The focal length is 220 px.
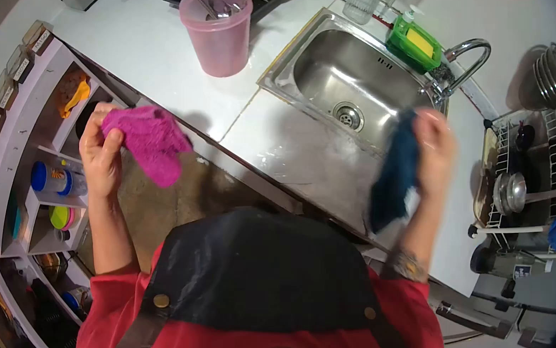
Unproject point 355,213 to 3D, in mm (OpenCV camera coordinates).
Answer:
(154, 79, 412)

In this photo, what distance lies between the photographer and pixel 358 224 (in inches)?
16.10

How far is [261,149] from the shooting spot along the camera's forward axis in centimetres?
40.3

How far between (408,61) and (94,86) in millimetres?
1337

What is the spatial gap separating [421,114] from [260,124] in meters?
0.286

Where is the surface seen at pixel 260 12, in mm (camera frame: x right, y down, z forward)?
(-35, -382, 415)

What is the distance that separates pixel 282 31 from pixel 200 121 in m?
0.300

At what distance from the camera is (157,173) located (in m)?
0.257

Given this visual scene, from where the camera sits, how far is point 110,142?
17.6 cm

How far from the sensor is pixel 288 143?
0.408m

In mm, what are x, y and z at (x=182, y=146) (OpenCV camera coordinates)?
(-123, -35, 264)

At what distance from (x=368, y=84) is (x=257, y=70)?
404 millimetres

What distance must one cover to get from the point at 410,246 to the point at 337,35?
0.511 metres

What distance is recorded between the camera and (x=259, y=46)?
0.436 metres

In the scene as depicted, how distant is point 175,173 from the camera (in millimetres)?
274

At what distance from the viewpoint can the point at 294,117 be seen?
41.7 centimetres

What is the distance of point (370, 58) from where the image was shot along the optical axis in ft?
1.774
